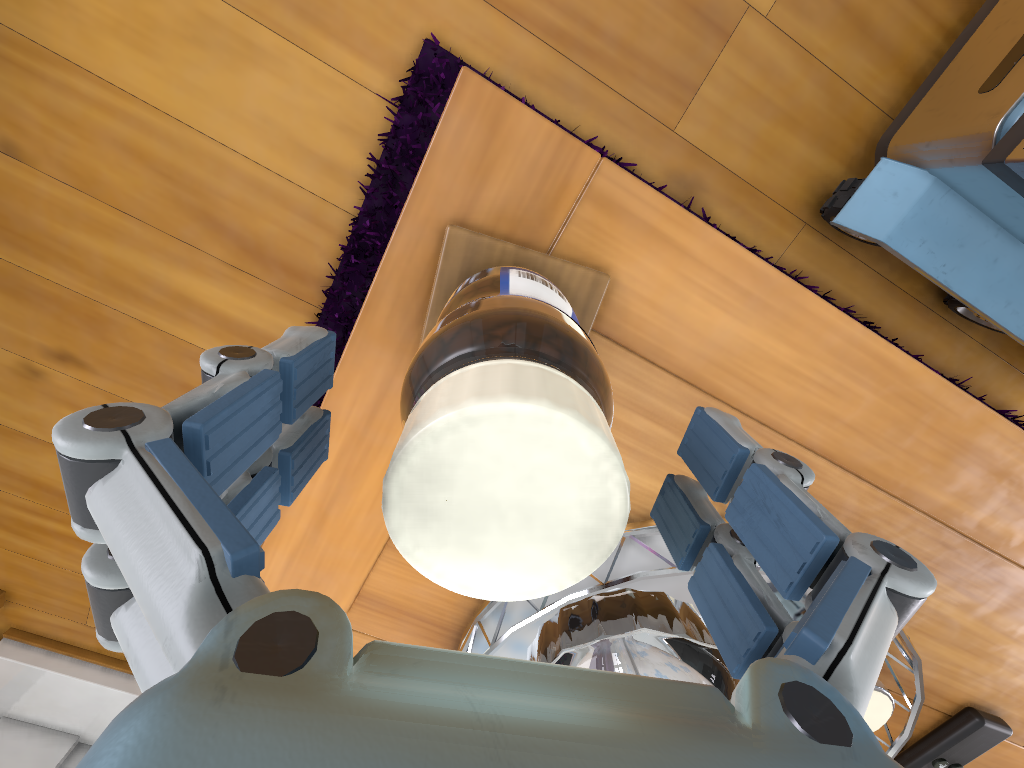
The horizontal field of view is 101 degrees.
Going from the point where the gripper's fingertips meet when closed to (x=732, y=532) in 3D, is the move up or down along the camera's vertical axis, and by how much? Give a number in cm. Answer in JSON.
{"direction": "down", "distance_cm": 2.8}

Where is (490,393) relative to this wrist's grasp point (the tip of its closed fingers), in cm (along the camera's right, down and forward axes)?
(-0.4, -1.4, -4.8)

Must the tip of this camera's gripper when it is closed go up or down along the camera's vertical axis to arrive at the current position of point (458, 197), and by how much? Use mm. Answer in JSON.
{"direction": "up", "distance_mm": 121}

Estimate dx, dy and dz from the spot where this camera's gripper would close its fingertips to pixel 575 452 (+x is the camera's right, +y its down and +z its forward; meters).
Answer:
(0.016, 0.000, -0.046)

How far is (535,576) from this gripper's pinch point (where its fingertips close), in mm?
48

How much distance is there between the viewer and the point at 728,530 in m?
0.13

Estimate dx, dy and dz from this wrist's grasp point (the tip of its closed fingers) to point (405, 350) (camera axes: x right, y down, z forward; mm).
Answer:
(-67, -38, 125)

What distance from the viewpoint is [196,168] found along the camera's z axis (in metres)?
0.66

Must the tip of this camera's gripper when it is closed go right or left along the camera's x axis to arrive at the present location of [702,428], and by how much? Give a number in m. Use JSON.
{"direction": "right", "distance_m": 0.063}

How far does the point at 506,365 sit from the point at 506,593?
6.4 cm

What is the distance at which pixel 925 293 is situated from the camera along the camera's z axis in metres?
0.74

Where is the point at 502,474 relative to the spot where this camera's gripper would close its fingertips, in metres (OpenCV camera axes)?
(-0.001, 0.006, -0.044)

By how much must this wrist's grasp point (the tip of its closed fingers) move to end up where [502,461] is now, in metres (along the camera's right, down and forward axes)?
(-0.001, 0.002, -0.046)

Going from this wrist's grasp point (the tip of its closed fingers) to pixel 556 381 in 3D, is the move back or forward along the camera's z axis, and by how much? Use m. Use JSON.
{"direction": "back", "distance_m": 0.035}

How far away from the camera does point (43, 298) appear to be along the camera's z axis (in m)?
0.73

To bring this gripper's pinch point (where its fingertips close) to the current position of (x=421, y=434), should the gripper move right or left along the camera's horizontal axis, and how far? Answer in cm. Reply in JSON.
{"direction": "left", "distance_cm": 2.0}

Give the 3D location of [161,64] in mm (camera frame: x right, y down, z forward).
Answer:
(-499, -455, 606)

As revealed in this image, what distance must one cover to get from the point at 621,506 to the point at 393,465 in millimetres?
58

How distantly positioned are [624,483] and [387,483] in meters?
0.06

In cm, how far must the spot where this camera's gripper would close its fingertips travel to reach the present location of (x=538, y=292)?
8.0
